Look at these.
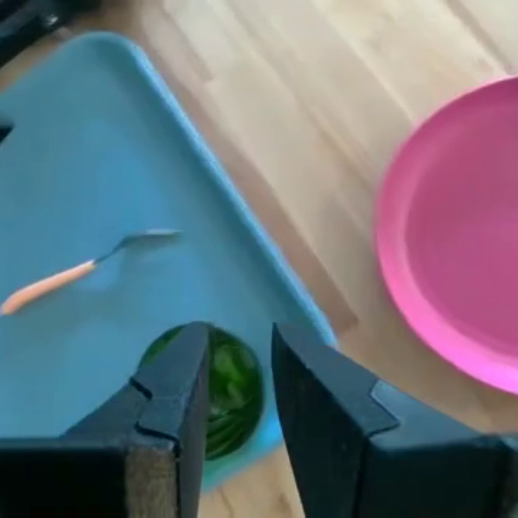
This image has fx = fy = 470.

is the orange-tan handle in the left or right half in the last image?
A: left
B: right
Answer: A: left
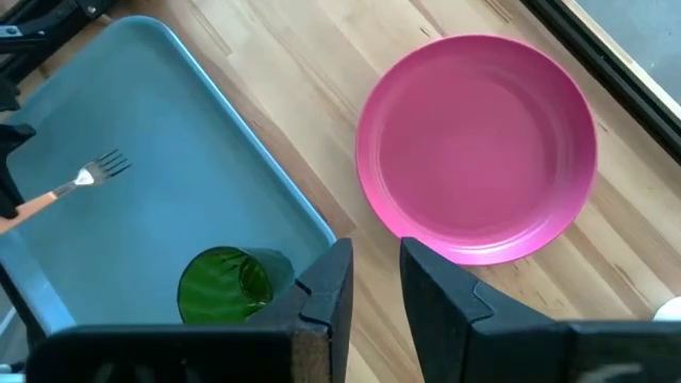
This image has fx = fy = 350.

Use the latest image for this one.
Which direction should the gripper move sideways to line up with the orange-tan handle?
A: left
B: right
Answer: A: left
